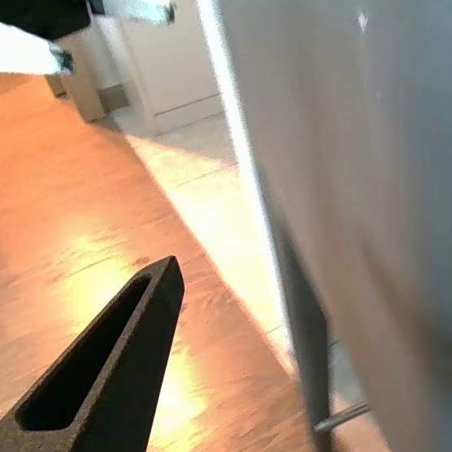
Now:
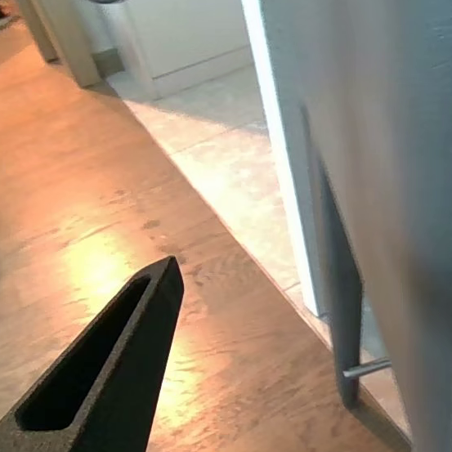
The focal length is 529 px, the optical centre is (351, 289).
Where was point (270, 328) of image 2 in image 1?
[250, 371]
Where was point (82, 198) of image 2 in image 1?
[76, 232]
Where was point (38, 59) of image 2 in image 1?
[47, 93]
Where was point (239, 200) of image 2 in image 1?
[229, 239]
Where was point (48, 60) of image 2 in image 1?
[56, 95]
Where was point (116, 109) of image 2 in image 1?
[117, 144]
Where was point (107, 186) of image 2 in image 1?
[101, 221]
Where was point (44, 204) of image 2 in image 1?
[38, 238]
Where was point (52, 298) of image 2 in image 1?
[38, 334]
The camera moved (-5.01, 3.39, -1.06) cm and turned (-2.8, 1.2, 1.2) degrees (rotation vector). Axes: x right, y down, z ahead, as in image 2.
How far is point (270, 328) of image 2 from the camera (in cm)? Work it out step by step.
Same point in image 1: (250, 371)
Lens distortion: small
Without the rotation = (250, 371) rotated by (2.8, -1.2, -1.2) degrees = (241, 347)
Shift in x = 241 - 270 = -29 px
Pixels from centre = 241 - 351 = -110 px
Depth = (focal length · move right - pixels from centre · move ahead) / shift = (529 · (-5.01) - (-110) · (-1.06)) / (-29) = (-2650.29 - 116.6) / (-29) = -2766.89 / (-29) = 95.4 cm
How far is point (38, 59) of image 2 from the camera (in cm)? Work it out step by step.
Same point in image 1: (47, 93)
Lens distortion: too large to triangulate
Depth by eye ≈ 183.2 cm
